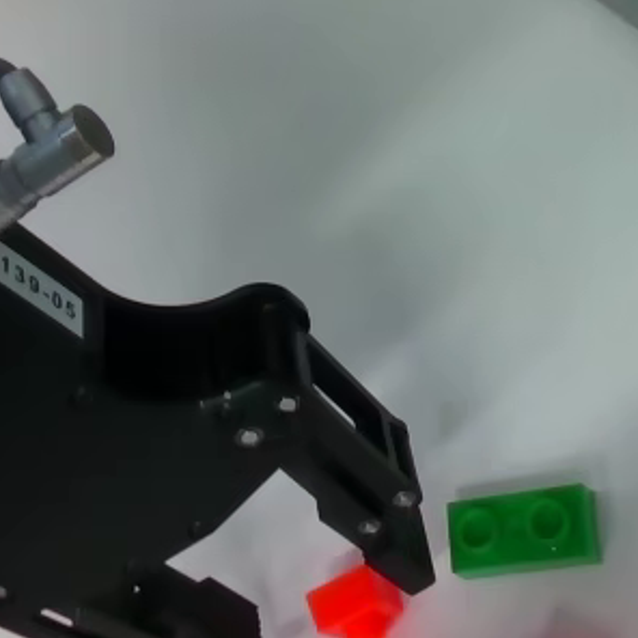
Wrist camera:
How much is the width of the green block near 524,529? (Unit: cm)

1.6 cm

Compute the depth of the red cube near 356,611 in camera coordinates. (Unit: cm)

28.2 cm

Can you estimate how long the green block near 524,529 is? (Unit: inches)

1.3 in

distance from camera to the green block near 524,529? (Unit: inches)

11.0 in

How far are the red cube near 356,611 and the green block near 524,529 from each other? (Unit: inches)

1.6 in

